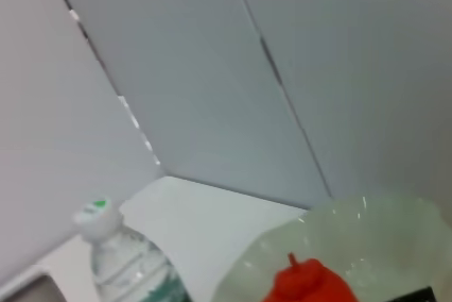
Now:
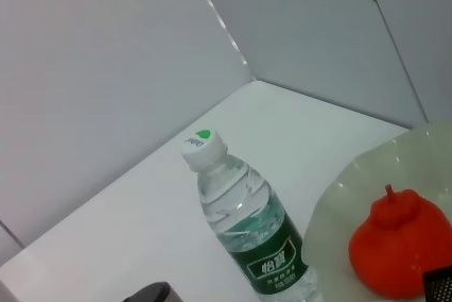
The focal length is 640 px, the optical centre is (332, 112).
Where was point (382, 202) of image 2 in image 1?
[285, 272]
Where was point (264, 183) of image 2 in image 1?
[165, 261]
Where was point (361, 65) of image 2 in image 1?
[270, 150]
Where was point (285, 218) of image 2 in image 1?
[186, 297]
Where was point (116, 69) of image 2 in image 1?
[16, 163]
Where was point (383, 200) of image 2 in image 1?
[287, 270]
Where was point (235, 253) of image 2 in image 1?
out of view
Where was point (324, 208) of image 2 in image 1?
[227, 287]
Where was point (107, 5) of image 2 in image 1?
[12, 97]
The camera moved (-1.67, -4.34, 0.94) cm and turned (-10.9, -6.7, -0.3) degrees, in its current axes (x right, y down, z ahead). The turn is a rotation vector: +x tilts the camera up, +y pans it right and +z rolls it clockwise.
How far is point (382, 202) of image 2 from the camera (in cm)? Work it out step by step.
In image 1: (285, 272)
Lens distortion: small
Without the rotation = (285, 272) rotated by (10.9, 6.7, 0.3) degrees = (360, 147)
Shift in y = 147 - 202 = -55 px
Pixels from centre = 147 - 112 = 35 px
Depth = (focal length · move down - pixels from centre · move ahead) / shift = (640 · (-4.34) - 35 · 0.94) / (-55) = (-2777.6 - 32.9) / (-55) = -2810.5 / (-55) = 51.1 cm
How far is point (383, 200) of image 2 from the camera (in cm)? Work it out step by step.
In image 1: (287, 270)
Lens distortion: small
Without the rotation = (287, 270) rotated by (10.9, 6.7, 0.3) degrees = (362, 145)
Shift in y = 145 - 200 = -55 px
Pixels from centre = 145 - 112 = 33 px
Depth = (focal length · move down - pixels from centre · move ahead) / shift = (640 · (-4.34) - 33 · 0.94) / (-55) = (-2777.6 - 31.02) / (-55) = -2808.62 / (-55) = 51.1 cm
